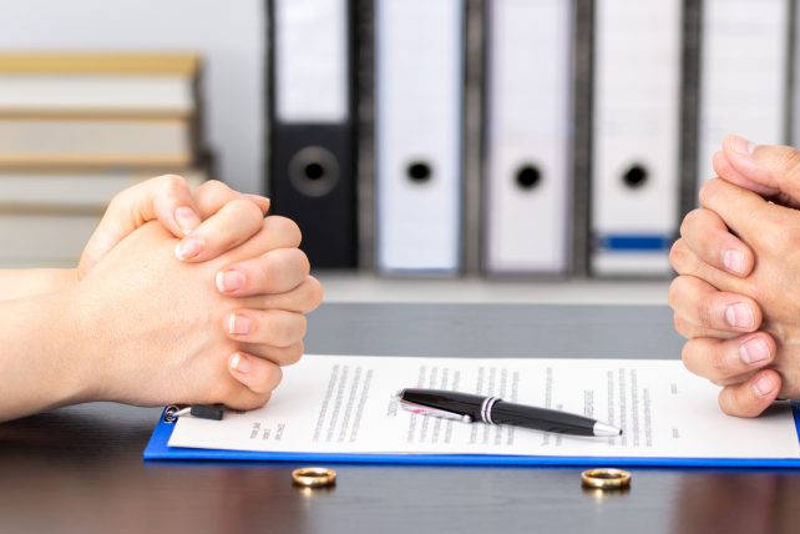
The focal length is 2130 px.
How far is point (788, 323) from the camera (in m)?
1.04
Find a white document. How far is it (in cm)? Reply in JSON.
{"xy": [562, 386], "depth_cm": 108.9}
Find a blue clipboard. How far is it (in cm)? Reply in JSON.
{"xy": [477, 461], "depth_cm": 97.7}
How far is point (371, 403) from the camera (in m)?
1.05
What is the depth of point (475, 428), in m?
1.02
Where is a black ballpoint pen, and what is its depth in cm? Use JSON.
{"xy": [499, 412], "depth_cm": 102.0}
